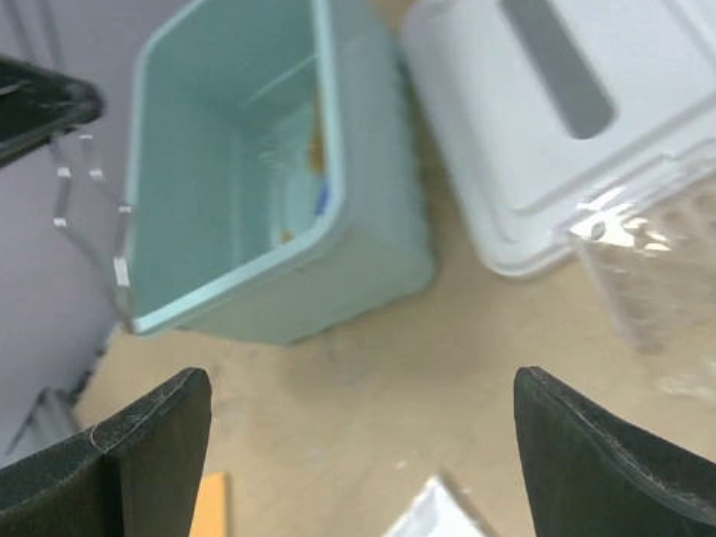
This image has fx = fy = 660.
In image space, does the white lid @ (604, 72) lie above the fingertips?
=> yes
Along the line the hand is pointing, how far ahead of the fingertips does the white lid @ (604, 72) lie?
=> 12.7 inches
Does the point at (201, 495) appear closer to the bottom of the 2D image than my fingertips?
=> yes
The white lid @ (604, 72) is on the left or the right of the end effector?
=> right
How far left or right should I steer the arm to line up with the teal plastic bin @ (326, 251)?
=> left 0.9 inches
